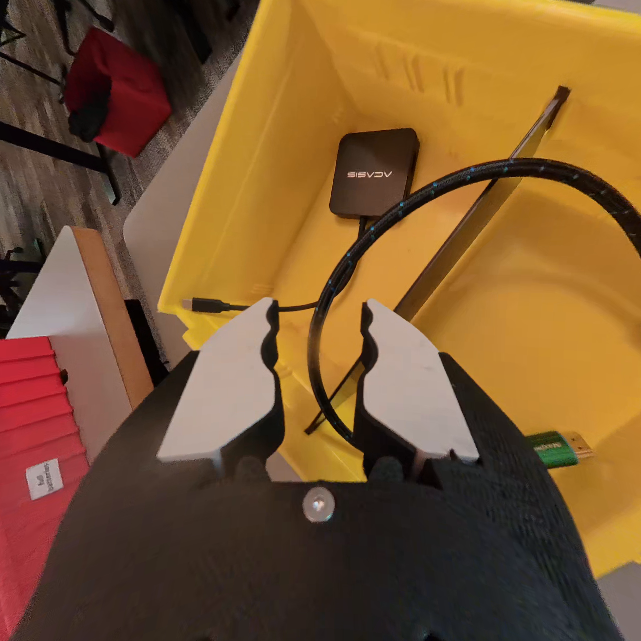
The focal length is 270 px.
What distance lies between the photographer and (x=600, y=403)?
16.0 cm

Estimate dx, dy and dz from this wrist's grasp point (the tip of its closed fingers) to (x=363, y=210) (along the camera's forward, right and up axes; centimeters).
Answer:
(6.5, 3.4, 7.6)

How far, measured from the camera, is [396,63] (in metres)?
0.142

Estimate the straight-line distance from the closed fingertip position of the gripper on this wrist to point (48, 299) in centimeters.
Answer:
50.5

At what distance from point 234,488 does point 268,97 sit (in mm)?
199

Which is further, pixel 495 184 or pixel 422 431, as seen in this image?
pixel 495 184

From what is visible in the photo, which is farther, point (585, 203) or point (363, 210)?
point (363, 210)

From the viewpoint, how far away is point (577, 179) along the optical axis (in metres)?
0.104

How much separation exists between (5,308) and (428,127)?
411.8 cm

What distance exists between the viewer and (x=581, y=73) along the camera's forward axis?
94 mm

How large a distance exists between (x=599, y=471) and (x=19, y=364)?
0.636m

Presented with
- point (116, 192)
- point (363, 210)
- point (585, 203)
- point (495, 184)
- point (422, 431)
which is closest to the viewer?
point (422, 431)

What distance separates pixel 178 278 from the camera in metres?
0.196

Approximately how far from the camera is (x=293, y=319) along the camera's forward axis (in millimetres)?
261

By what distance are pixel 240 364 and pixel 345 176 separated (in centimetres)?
18.6

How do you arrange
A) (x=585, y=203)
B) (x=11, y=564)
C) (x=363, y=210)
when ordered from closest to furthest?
(x=585, y=203) → (x=363, y=210) → (x=11, y=564)

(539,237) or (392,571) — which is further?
(539,237)

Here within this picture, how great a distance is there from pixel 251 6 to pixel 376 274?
1563 mm

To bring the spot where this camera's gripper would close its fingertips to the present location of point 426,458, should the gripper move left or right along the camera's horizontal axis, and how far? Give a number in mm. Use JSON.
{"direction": "right", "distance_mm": 25}

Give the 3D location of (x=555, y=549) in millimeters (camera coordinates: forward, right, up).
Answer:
(48, 42, -41)

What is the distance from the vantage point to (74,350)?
0.389 metres

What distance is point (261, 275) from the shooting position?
0.827 ft

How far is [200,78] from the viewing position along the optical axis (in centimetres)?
127.8

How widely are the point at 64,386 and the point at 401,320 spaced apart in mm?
535

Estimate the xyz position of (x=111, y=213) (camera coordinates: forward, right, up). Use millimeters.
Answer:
(1793, -1397, 713)

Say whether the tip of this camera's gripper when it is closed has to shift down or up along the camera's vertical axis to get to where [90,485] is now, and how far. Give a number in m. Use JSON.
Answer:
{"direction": "down", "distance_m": 0.043}

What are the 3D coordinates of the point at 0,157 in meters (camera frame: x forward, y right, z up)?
(2.703, -3.213, 1.639)
